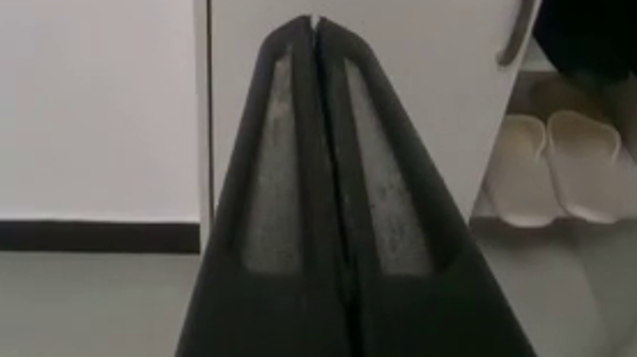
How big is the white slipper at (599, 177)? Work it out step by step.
Physical span ≈ 13.7 cm
Opposite edges: (578, 114), (613, 219)
Span in the image = sqrt((613 - 578)^2 + (219 - 114)^2) = 111 px
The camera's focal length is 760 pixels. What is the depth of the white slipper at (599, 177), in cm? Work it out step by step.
Distance = focal length * physical span / span in the image = 760 * 13.7 / 111 = 93.8 cm
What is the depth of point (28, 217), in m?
1.181
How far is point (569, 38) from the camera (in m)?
0.728
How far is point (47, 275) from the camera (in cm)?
118.7
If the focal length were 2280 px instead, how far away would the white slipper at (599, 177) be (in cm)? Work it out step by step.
Distance = focal length * physical span / span in the image = 2280 * 13.7 / 111 = 281.4 cm
